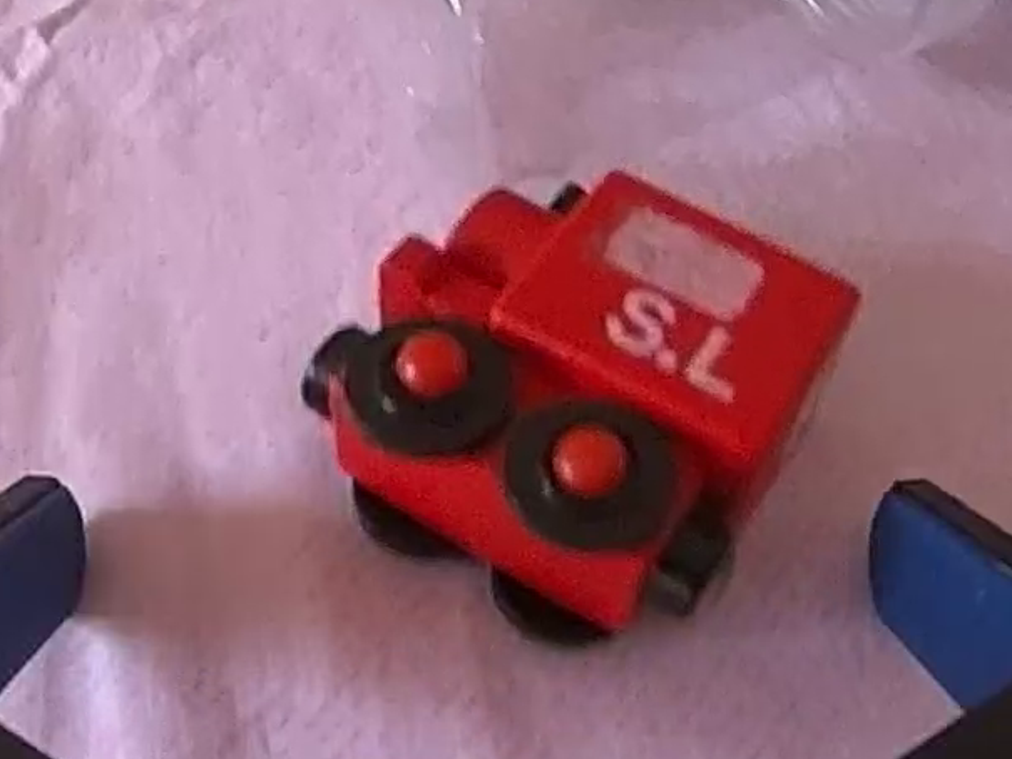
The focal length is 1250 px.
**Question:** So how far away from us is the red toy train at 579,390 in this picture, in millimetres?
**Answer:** 135 millimetres

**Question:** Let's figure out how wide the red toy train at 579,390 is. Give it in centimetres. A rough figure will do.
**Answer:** 5 centimetres

